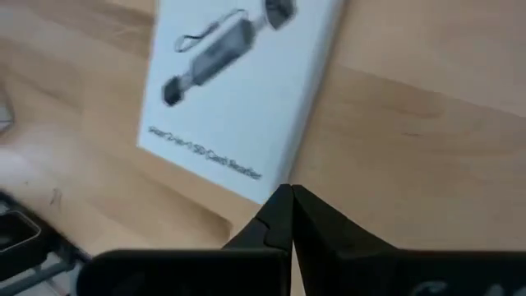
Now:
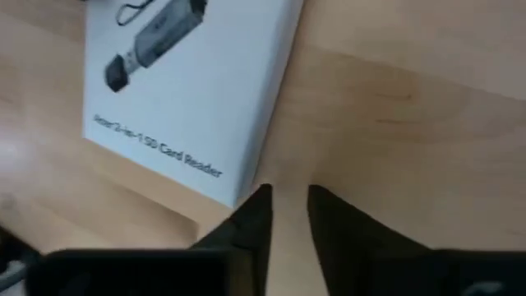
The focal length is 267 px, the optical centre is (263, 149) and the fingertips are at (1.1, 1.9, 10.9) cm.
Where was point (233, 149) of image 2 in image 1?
[274, 153]
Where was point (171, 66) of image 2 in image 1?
[223, 85]
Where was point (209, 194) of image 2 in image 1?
[247, 195]
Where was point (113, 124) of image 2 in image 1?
[166, 134]
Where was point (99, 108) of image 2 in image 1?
[155, 119]
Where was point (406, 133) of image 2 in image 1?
[428, 145]
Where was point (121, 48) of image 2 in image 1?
[178, 70]
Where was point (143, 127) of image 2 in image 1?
[193, 135]
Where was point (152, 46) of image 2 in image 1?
[207, 68]
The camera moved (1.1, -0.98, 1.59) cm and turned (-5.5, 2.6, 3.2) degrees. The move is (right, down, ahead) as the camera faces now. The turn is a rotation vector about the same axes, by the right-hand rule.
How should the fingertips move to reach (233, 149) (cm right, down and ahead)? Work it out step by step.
In image 1: (274, 153)
Lens distortion: small
Without the rotation = (274, 153) rotated by (5.5, -2.6, -3.2) degrees = (261, 127)
Parallax in x = 261 - 233 = 28 px
Pixels from centre = 261 - 263 = -2 px
Depth = (focal length * move right - pixels from centre * move ahead) / parallax = (267 * 1.1 - (-2) * 1.59) / 28 = (293.7 - (-3.18)) / 28 = 296.88 / 28 = 10.6 cm
Right of the camera = (x - centre x) * depth / focal length = (233 - 263) * 10.6 / 267 = -1.2 cm
Down from the camera = (y - centre y) * depth / focal length = (149 - 149) * 10.6 / 267 = 0.0 cm
Offset = (right, down, depth) - fingertips = (-1.2, 0.0, 10.6) - (1.1, 1.9, 10.9) = (-2.3, -1.9, -0.3) cm
Between the fingers? no
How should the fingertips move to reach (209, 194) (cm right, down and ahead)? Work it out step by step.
In image 1: (247, 195)
Lens distortion: small
Without the rotation = (247, 195) rotated by (5.5, -2.6, -3.2) degrees = (237, 170)
Parallax in x = 237 - 209 = 28 px
Pixels from centre = 237 - 263 = -26 px
Depth = (focal length * move right - pixels from centre * move ahead) / parallax = (267 * 1.1 - (-26) * 1.59) / 28 = (293.7 - (-41.34)) / 28 = 335.04 / 28 = 12.0 cm
Right of the camera = (x - centre x) * depth / focal length = (209 - 263) * 12.0 / 267 = -2.4 cm
Down from the camera = (y - centre y) * depth / focal length = (194 - 149) * 12.0 / 267 = 2.0 cm
Offset = (right, down, depth) - fingertips = (-2.4, 2.0, 12.0) - (1.1, 1.9, 10.9) = (-3.5, 0.1, 1.1) cm
Between the fingers? maybe
